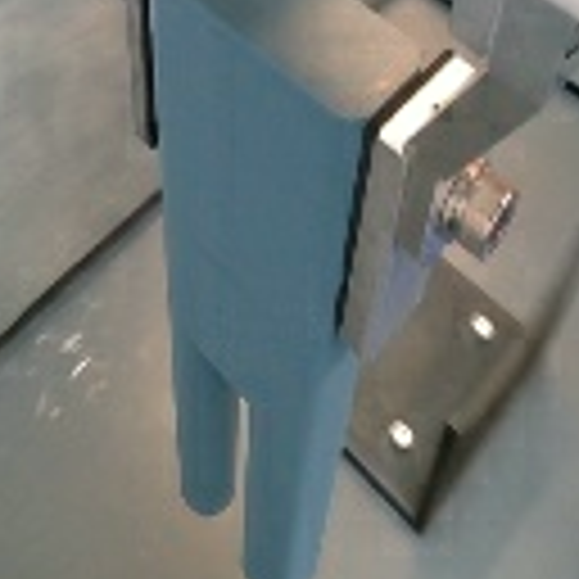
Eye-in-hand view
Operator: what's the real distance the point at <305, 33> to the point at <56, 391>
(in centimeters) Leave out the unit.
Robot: 31.1
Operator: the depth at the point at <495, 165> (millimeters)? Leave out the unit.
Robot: 499
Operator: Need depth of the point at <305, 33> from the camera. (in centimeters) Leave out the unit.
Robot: 11.7
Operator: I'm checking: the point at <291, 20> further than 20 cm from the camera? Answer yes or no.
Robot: No
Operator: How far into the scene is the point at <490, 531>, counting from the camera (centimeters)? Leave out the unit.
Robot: 36.5
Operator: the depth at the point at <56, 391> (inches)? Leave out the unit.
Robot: 15.3
